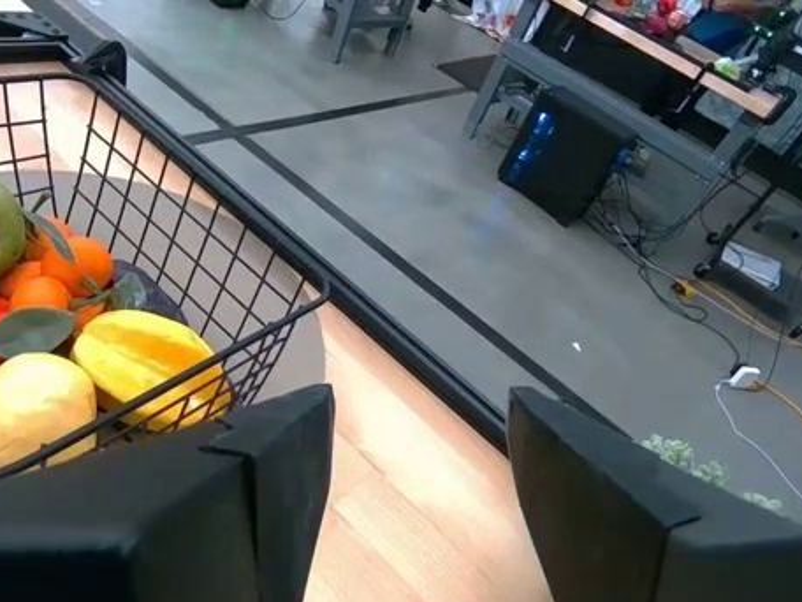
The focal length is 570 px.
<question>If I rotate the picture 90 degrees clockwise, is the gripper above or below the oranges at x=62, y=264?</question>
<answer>below</answer>
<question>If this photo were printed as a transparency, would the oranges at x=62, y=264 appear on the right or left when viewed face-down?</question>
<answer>right</answer>
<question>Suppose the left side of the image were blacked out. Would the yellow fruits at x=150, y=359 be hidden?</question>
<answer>yes</answer>
